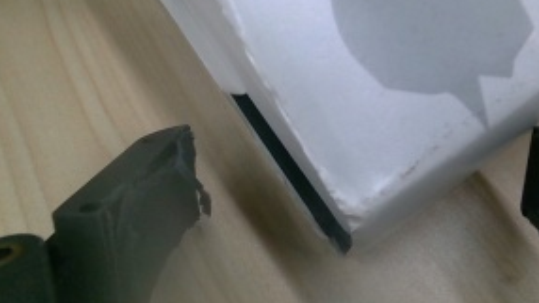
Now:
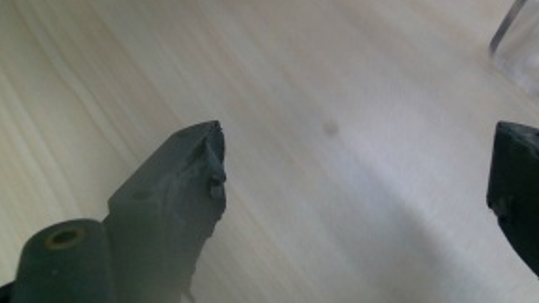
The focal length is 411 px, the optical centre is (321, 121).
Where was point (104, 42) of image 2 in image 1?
[161, 75]
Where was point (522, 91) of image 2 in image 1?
out of view
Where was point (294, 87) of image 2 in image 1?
hidden
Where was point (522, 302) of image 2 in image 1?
out of view
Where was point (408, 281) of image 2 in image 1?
out of view
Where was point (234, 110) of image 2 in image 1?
hidden
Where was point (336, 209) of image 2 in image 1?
out of view
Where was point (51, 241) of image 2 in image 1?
on the gripper
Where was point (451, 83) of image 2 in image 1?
out of view
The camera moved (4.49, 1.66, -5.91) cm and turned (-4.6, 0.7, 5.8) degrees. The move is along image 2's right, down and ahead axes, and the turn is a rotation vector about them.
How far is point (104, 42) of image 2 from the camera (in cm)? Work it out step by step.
Same point in image 1: (161, 75)
Lens distortion: small
With the camera's turn undone = (161, 75) rotated by (4.6, -0.7, -5.8) degrees = (148, 58)
Shift in x = 148 − 104 = 44 px
Pixels from centre = 148 − 321 = -173 px
Depth = (focal length × move right − pixels from centre × move ahead) ÷ shift = (411 × 4.49 − (-173) × (-5.91)) ÷ 44 = (1845.39 − 1022.43) ÷ 44 = 822.96 ÷ 44 = 18.7 cm
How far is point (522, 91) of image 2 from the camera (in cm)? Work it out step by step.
Same point in image 1: out of view, so can't triangulate
Estimated depth ≈ 17.0 cm
